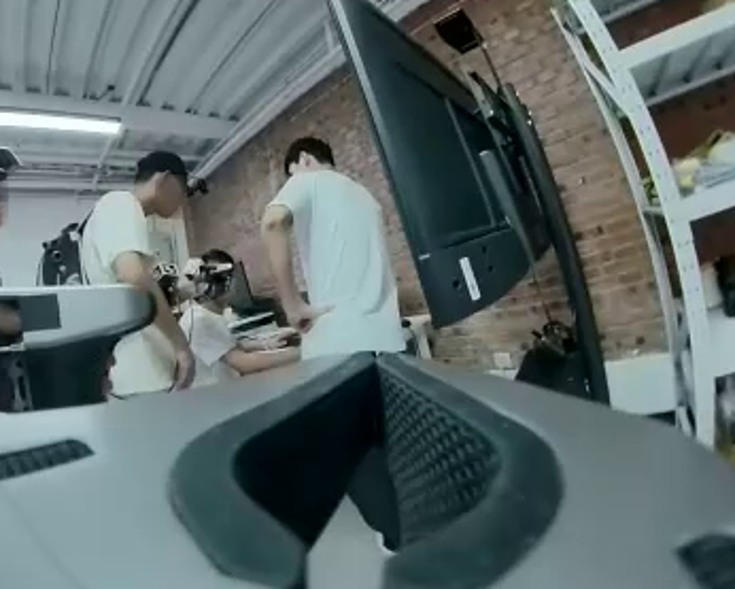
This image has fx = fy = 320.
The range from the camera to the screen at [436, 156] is 51.5 cm.
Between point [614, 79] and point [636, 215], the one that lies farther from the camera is point [636, 215].
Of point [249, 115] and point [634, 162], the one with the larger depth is point [249, 115].
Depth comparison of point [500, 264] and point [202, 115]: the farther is point [202, 115].
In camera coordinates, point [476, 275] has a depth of 47.8 cm.
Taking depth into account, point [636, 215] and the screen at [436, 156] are 119.9 cm apart.
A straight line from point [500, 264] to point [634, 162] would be 105.4 cm long.
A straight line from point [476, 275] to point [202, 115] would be 336.6 cm long.
